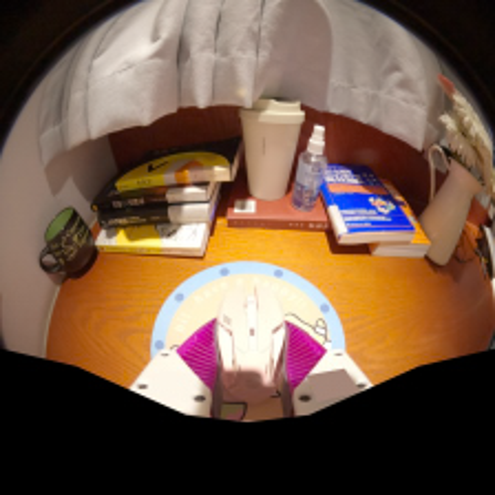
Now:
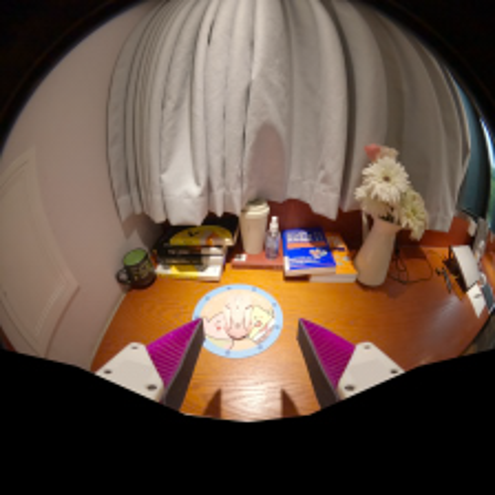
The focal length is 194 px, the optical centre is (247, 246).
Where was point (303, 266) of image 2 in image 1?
[368, 226]
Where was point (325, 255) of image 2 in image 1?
[394, 209]
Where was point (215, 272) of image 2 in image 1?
[195, 239]
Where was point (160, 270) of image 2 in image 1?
[101, 241]
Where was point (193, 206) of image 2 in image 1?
[136, 81]
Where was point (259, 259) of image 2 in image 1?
[281, 210]
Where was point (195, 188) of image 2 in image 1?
[147, 48]
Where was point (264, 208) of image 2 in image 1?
[296, 109]
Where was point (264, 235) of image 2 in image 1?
[292, 163]
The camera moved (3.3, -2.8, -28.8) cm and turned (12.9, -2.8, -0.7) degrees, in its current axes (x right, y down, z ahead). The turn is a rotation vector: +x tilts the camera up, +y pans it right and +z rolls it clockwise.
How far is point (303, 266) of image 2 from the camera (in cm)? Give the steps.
Same point in image 1: (368, 226)
Lens distortion: too large to triangulate
Depth by eye ≈ 51.0 cm
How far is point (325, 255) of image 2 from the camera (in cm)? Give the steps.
Same point in image 1: (394, 209)
Lens distortion: too large to triangulate
Depth by eye ≈ 53.3 cm
